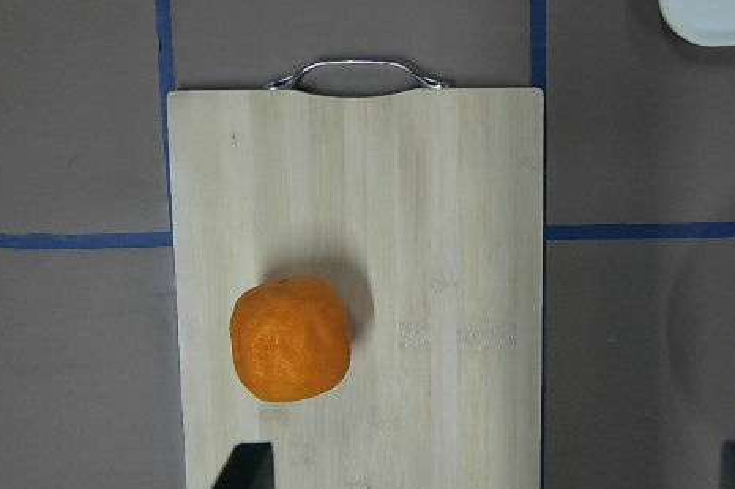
Q: From where this photo was taken, how far away is the orange? Use centimetres. Digits only.
A: 41.8
Q: From where this photo was taken, how far away is the bamboo cutting board? Use centimetres. Digits only.
A: 47.4
Q: I need the width of the orange. Use centimetres. Digits only.
A: 6.8
